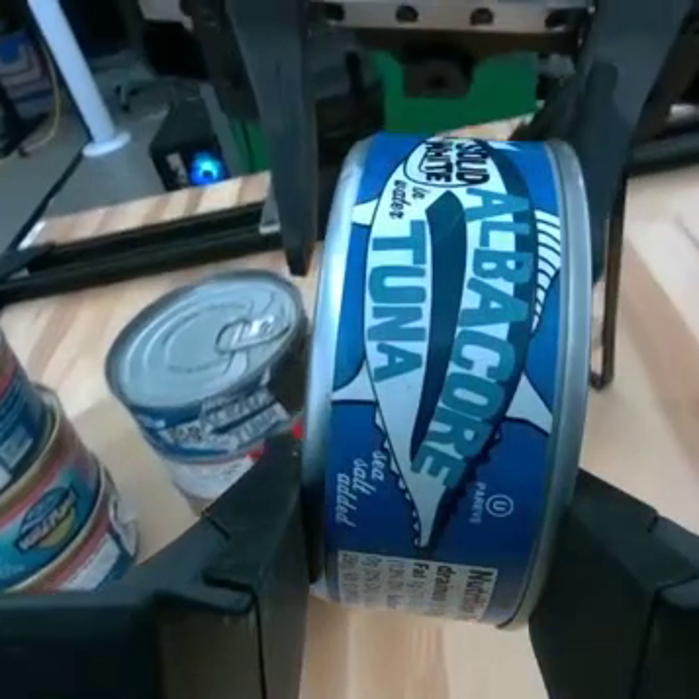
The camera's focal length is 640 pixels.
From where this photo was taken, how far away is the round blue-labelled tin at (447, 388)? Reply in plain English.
It's about 75 millimetres away.
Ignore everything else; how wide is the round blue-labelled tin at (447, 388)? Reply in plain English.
Around 33 millimetres across.
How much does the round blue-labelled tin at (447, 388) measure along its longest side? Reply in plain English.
Maybe 65 millimetres.
